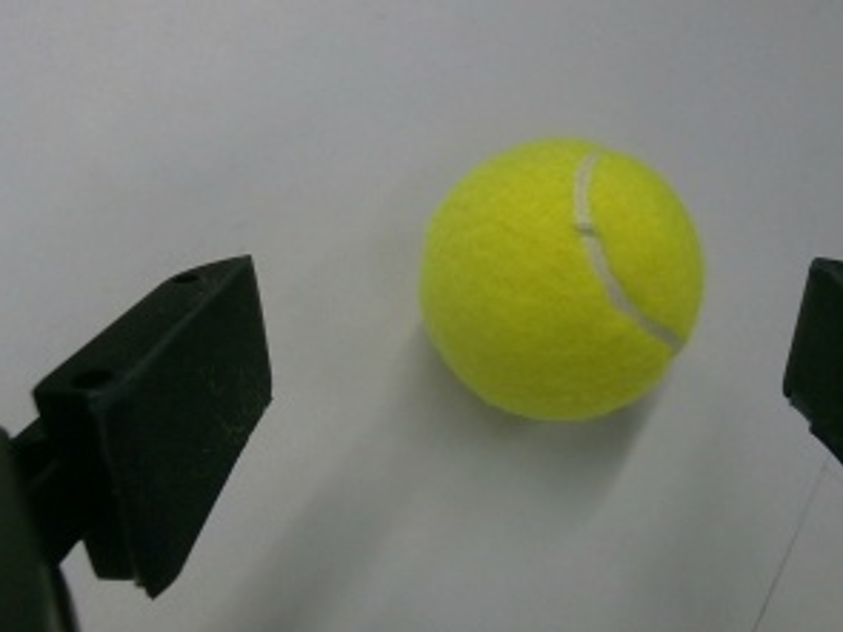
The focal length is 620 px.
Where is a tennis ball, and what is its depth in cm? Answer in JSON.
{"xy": [564, 281], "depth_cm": 12.0}
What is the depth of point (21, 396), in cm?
14.4
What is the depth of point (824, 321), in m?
0.09
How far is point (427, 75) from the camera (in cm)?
22.1
